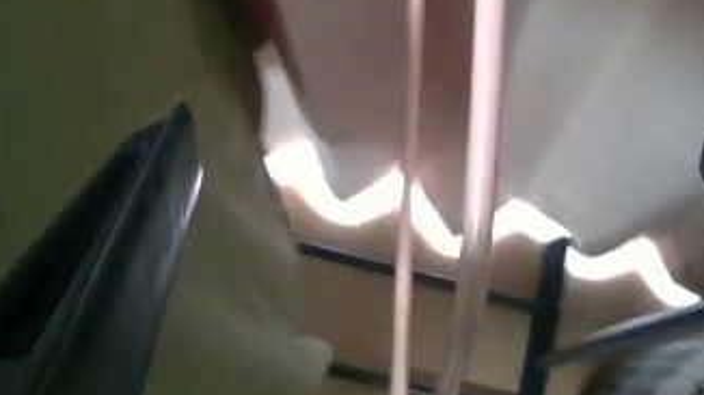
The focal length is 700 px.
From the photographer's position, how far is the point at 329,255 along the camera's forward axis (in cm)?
106.2

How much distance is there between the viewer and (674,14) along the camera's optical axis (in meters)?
0.472

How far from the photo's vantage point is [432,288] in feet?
3.450

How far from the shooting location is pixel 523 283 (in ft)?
3.433

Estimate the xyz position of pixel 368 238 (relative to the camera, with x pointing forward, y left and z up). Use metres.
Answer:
(1.068, -0.025, -0.062)

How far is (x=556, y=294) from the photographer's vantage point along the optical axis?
1.023 meters

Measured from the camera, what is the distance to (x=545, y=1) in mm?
506

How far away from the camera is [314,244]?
3.525 ft

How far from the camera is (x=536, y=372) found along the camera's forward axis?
101.3 cm

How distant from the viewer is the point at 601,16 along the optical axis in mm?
502
